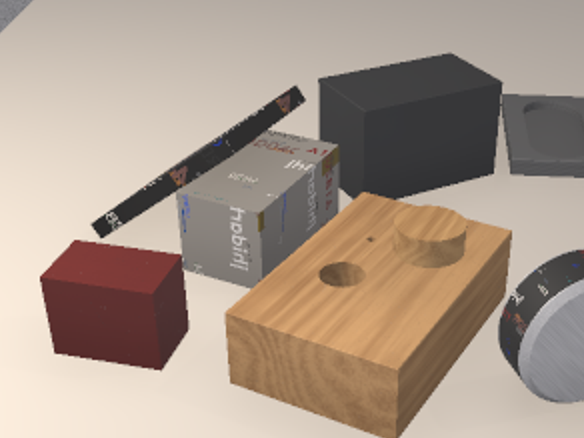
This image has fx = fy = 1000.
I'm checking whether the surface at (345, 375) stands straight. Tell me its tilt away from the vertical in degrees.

0

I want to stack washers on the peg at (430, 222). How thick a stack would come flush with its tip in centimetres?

1.8

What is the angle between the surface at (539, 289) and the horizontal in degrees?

42

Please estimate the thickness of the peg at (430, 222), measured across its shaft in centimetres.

4.3

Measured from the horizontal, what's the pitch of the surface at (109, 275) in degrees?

0

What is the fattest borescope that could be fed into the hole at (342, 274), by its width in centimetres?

2.7

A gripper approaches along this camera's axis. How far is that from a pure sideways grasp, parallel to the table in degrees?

29

